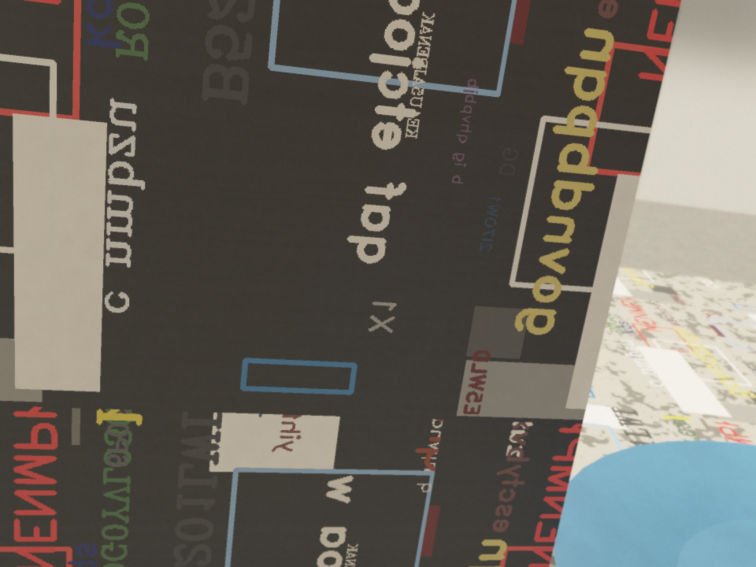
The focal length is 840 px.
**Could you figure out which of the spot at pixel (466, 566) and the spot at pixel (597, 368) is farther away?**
spot at pixel (597, 368)

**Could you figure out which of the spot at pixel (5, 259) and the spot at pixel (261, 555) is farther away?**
spot at pixel (261, 555)

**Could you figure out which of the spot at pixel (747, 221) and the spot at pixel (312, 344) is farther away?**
spot at pixel (747, 221)

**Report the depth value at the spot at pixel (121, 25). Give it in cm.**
21.2

